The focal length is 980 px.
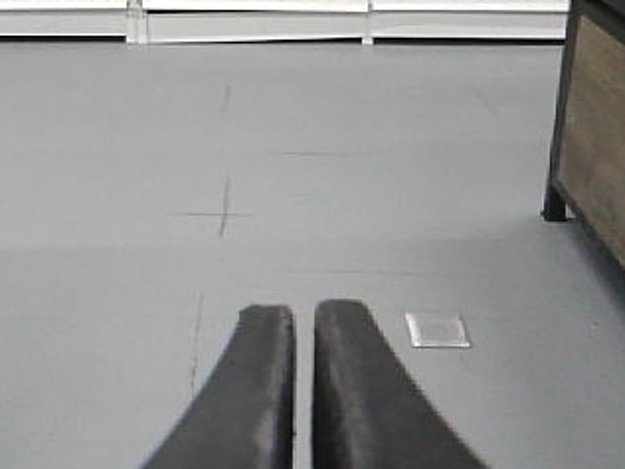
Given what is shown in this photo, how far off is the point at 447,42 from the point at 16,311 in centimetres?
233.4

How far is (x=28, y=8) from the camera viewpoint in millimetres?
3628

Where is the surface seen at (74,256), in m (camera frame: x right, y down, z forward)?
(-0.526, 0.047, 2.166)

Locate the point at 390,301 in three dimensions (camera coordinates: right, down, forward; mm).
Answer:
(157, 135, 2017)

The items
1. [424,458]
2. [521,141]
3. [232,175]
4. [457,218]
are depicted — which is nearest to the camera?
[424,458]

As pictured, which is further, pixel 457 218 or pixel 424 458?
pixel 457 218

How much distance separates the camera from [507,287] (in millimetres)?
2085

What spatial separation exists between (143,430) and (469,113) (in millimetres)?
1785

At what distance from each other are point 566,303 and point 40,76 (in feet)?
6.798

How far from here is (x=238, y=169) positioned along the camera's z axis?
8.652 feet

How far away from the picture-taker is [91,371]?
70.07 inches

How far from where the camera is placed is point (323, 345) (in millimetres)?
107

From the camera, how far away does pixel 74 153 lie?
2.711 m

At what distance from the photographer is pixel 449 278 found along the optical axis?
211.5cm

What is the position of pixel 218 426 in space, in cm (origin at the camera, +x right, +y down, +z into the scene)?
(-0.8, 1.7, 9.0)

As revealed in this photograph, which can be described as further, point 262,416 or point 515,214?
point 515,214

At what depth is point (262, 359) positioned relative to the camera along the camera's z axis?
4.01 inches

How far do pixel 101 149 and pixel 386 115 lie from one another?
2.928 ft

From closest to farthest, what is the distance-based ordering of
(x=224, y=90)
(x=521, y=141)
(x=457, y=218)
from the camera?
(x=457, y=218), (x=521, y=141), (x=224, y=90)

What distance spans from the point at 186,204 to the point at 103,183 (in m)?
0.264

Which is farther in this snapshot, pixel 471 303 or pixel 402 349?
pixel 471 303

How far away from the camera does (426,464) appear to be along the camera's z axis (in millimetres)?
84

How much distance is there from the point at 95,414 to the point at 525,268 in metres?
0.989
